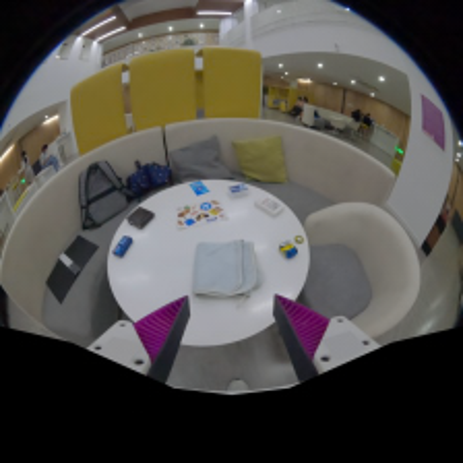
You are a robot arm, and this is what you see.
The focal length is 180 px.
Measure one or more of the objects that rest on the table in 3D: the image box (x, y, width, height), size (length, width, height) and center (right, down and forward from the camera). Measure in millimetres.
1. folded light blue cloth: [192, 240, 66, 58]; [206, 202, 33]; [-22, 118, 587] mm

